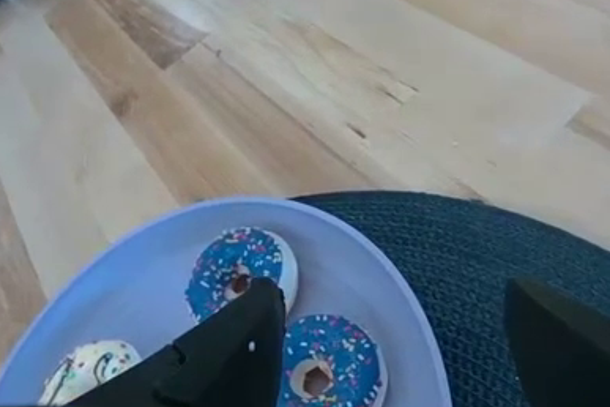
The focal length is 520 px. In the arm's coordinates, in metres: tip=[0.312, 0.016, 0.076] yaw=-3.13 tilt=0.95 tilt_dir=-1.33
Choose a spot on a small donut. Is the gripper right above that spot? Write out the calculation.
Small donut: pixel (248, 253)
Going straight down, the gripper lands at: (442, 367)
Offset right in the image ≈ -0.074 m
Offset up in the image ≈ 0.054 m
Image right, in the arm's axes = (cos(yaw), sin(yaw)) = (cos(-3.13), sin(-3.13)) = (-1.000, -0.012)
Image up, in the arm's axes = (-sin(yaw), cos(yaw)) = (0.012, -1.000)
Move = offset right × image right + offset up × image up = -0.074 × (-1.000, -0.012) + 0.054 × (0.012, -1.000) = (0.075, -0.053) m
Target = tip + move = (0.312, 0.016) + (0.075, -0.053) = (0.387, -0.037) m
Length of the move = √(0.075² + (-0.053)²) = 0.092 m
Lined up (within 0.02 m)? 0.092 ≥ 0.02, so no
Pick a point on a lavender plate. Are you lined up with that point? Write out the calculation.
Lavender plate: pixel (119, 302)
Going straight down, the gripper lands at: (442, 367)
Offset right in the image ≈ -0.146 m
Offset up in the image ≈ 0.046 m
Image right, in the arm's axes = (cos(yaw), sin(yaw)) = (cos(-3.13), sin(-3.13)) = (-1.000, -0.012)
Image up, in the arm's axes = (-sin(yaw), cos(yaw)) = (0.012, -1.000)
Move = offset right × image right + offset up × image up = -0.146 × (-1.000, -0.012) + 0.046 × (0.012, -1.000) = (0.147, -0.044) m
Target = tip + move = (0.312, 0.016) + (0.147, -0.044) = (0.459, -0.028) m
Length of the move = √(0.147² + (-0.044)²) = 0.153 m
Lined up (within 0.02 m)? 0.153 ≥ 0.02, so no
